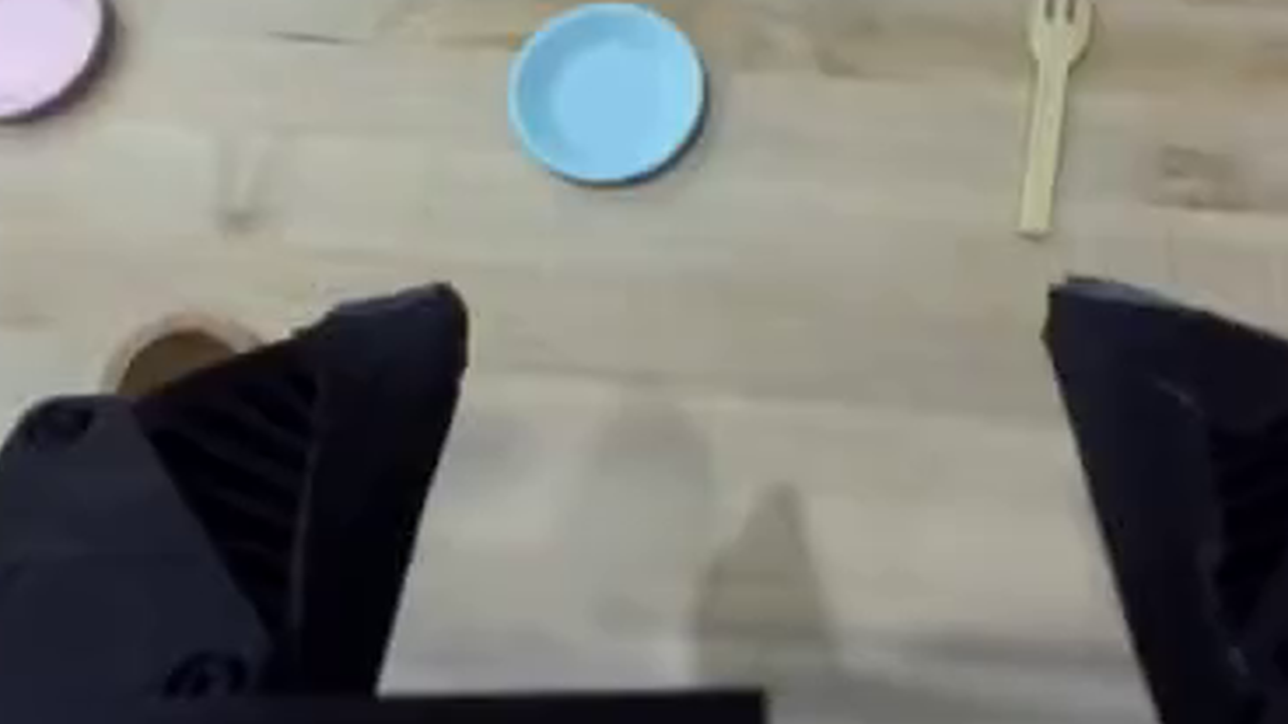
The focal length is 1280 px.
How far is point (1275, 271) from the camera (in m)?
0.495
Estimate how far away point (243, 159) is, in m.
0.524
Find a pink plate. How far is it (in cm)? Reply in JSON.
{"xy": [12, 15], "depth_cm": 54.4}
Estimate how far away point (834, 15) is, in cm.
53.7
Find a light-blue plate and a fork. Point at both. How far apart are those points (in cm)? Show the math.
Light-blue plate: pixel (610, 82), depth ≈ 52.5 cm
Fork: pixel (1062, 12), depth ≈ 53.0 cm
Gap in the image plane ≈ 18.8 cm
Depth gap = 53.0 - 52.5 = 0.5 cm
Straight-line distance = √(gap in the image plane² + depth gap²) = √(18.8² + 0.5²) = 18.8 cm
